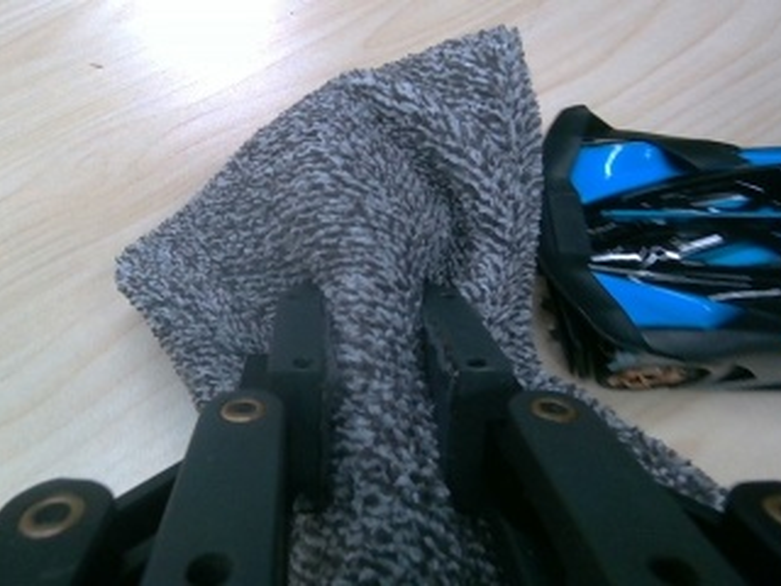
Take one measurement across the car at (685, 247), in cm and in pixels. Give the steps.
Physical size: about 6.5 cm
Edges: (685, 140), (685, 384)
Size in pixels = 384 - 140 = 244 px
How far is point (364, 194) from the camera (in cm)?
9.6
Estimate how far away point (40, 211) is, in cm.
16.6
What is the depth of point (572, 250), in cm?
12.9
